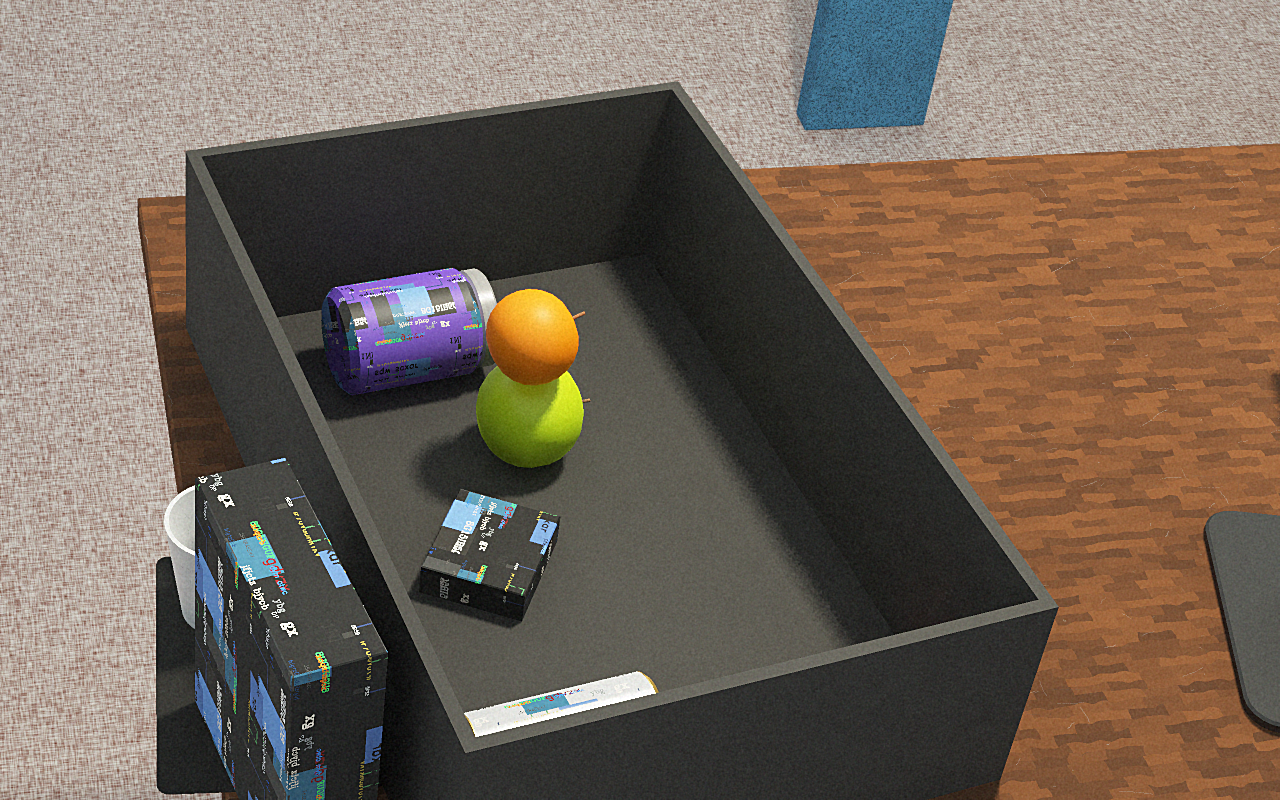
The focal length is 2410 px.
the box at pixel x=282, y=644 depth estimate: 1.37 metres
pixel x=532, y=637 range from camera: 1.68 metres
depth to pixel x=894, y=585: 1.71 metres
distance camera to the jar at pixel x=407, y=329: 1.80 metres
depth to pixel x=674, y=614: 1.71 metres
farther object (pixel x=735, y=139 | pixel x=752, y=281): pixel x=735, y=139
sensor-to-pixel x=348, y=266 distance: 1.90 metres
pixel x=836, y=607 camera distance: 1.73 metres
